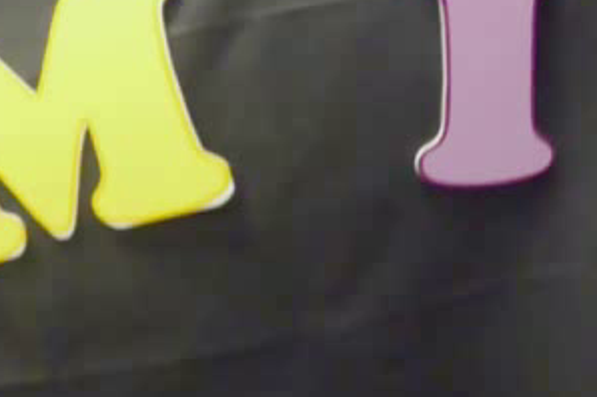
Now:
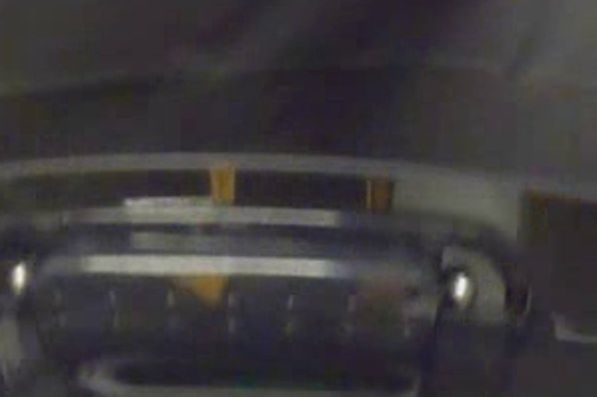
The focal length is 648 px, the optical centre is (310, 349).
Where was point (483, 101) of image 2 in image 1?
[572, 309]
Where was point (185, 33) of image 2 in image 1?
[312, 294]
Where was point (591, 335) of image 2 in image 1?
out of view
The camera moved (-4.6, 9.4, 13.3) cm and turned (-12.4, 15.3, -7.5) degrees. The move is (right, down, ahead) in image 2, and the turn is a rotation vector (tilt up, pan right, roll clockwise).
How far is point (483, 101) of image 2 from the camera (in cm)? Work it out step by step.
In image 1: (572, 309)
Lens distortion: too large to triangulate
Depth ≈ 53.8 cm
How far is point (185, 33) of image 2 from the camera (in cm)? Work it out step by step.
In image 1: (312, 294)
Lens distortion: too large to triangulate
Depth ≈ 48.5 cm
